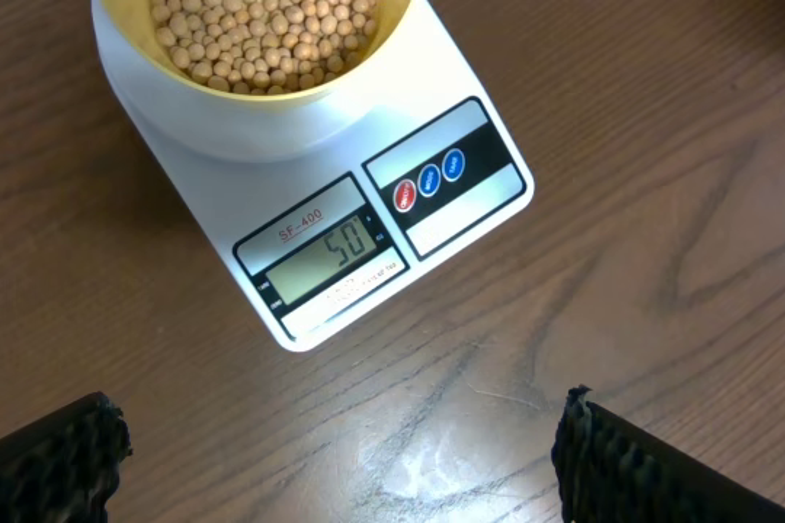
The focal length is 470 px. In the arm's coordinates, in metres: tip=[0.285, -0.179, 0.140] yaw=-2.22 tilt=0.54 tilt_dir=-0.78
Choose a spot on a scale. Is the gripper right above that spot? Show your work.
Scale: pixel (332, 223)
Spot straight below the gripper: (319, 350)
Error right in the image ≈ 0.005 m
Error up in the image ≈ 0.061 m
Image right, in the arm's axes = (cos(yaw), sin(yaw)) = (cos(-2.22), sin(-2.22)) = (-0.605, -0.797)
Image up, in the arm's axes = (-sin(yaw), cos(yaw)) = (0.797, -0.605)
Move = error right × image right + error up × image up = 0.005 × (-0.605, -0.797) + 0.061 × (0.797, -0.605) = (0.046, -0.041) m
Goal = tip + move = (0.285, -0.179) + (0.046, -0.041) = (0.331, -0.220) m
Length of the move = √(0.046² + (-0.041)²) = 0.062 m
Lined up (within 0.02 m)? 0.062 ≥ 0.02, so no
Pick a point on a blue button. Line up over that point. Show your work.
Blue button: pixel (454, 160)
Spot straight below the gripper: (319, 350)
Error right in the image ≈ 0.063 m
Error up in the image ≈ 0.093 m
Image right, in the arm's axes = (cos(yaw), sin(yaw)) = (cos(-2.22), sin(-2.22)) = (-0.605, -0.797)
Image up, in the arm's axes = (-sin(yaw), cos(yaw)) = (0.797, -0.605)
Move = error right × image right + error up × image up = 0.063 × (-0.605, -0.797) + 0.093 × (0.797, -0.605) = (0.036, -0.106) m
Goal = tip + move = (0.285, -0.179) + (0.036, -0.106) = (0.321, -0.285) m
Length of the move = √(0.036² + (-0.106)²) = 0.112 m
Lined up before moving (within 0.02 m)? 0.112 ≥ 0.02, so no
